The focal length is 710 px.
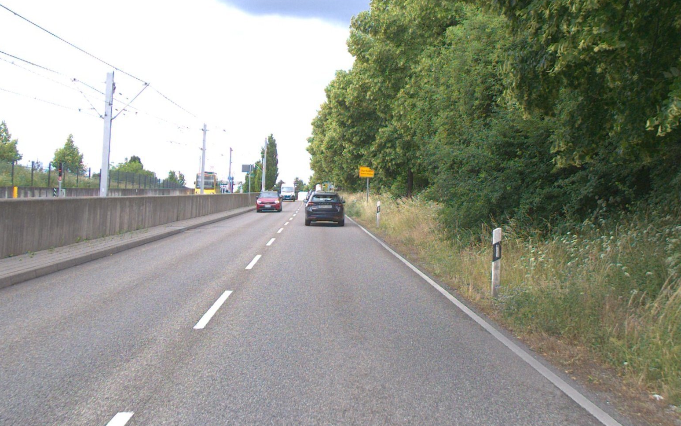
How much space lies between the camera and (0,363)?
20.8 ft

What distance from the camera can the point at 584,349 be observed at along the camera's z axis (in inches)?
279

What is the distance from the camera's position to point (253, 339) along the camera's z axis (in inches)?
293

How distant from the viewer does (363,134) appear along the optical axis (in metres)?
35.3

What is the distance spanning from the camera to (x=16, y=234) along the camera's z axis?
13461 mm

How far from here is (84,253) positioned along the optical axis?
1529 cm

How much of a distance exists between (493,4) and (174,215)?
73.0ft

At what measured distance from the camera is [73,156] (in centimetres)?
6746

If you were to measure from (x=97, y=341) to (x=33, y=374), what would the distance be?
136 centimetres

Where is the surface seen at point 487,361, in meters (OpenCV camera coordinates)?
(1.37, 1.31, 6.67)

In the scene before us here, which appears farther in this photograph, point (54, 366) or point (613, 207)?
point (613, 207)

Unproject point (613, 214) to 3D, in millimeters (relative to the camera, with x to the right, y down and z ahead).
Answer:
(5306, 34, 13855)

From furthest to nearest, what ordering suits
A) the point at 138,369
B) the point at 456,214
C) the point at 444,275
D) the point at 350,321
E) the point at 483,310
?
the point at 456,214 > the point at 444,275 > the point at 483,310 > the point at 350,321 > the point at 138,369

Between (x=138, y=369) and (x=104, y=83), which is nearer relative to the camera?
(x=138, y=369)

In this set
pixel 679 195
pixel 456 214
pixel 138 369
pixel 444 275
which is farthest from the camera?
pixel 456 214

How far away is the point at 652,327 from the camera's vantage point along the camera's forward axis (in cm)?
644

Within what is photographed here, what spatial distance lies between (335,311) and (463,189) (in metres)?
7.07

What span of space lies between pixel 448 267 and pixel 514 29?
6.64 meters

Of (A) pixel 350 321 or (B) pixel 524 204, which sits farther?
(B) pixel 524 204

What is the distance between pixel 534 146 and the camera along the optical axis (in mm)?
16228

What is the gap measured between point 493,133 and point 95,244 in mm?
9687

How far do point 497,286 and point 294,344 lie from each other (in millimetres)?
4541

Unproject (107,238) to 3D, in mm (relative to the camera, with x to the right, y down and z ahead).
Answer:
(-6319, 649, 19196)
